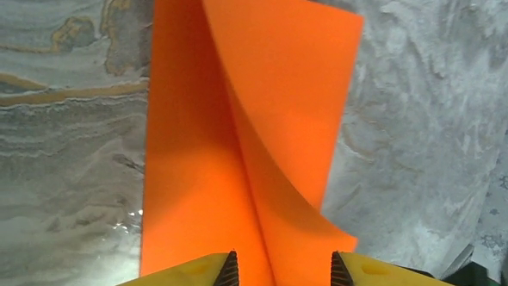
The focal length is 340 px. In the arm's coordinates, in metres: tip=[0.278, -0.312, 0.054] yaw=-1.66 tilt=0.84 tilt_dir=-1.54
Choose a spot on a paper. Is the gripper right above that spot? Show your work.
Paper: pixel (253, 61)
Going straight down, the gripper lands at: (201, 218)
Error right in the picture ≈ 0.026 m
Error up in the picture ≈ 0.051 m
Picture right, in the arm's axes = (cos(yaw), sin(yaw)) = (cos(-1.66), sin(-1.66)) = (-0.089, -0.996)
Picture up, in the arm's axes = (-sin(yaw), cos(yaw)) = (0.996, -0.089)
Move = error right * picture right + error up * picture up = 0.026 * (-0.089, -0.996) + 0.051 * (0.996, -0.089) = (0.048, -0.030) m
Goal = tip + move = (0.278, -0.312) + (0.048, -0.030) = (0.326, -0.342) m
Length of the move = sqrt(0.048^2 + (-0.030)^2) = 0.057 m
Lined up (within 0.02 m)? 0.057 >= 0.02, so no
